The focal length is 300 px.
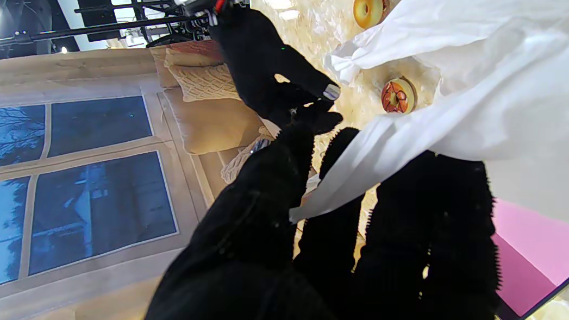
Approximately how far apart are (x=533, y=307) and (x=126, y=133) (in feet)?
2.582

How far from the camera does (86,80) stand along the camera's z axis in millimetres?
896

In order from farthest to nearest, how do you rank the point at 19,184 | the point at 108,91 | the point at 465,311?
1. the point at 108,91
2. the point at 19,184
3. the point at 465,311

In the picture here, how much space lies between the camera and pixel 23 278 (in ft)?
1.436

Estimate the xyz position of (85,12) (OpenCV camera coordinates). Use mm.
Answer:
(-2206, -1636, 3342)

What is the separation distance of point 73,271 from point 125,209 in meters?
0.127

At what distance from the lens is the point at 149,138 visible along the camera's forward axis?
27.93 inches

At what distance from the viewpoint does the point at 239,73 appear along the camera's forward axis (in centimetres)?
29.1

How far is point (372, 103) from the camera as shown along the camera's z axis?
0.434 meters

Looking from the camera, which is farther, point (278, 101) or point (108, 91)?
point (108, 91)

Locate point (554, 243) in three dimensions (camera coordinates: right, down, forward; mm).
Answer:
(235, 73, 248)

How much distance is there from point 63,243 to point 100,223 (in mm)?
59

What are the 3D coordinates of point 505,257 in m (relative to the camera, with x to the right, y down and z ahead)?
(0.211, 0.094, 0.275)

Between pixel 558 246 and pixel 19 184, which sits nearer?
pixel 558 246

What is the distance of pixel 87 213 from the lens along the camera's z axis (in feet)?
1.755

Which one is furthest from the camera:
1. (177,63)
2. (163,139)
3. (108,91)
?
(177,63)

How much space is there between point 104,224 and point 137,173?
0.129 meters

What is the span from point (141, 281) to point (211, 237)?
1.496ft

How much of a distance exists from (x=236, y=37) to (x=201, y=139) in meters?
0.473

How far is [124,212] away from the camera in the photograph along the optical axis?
545mm

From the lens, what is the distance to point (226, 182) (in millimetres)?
625

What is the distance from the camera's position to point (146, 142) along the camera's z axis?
70.1cm

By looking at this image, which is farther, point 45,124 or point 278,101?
point 45,124
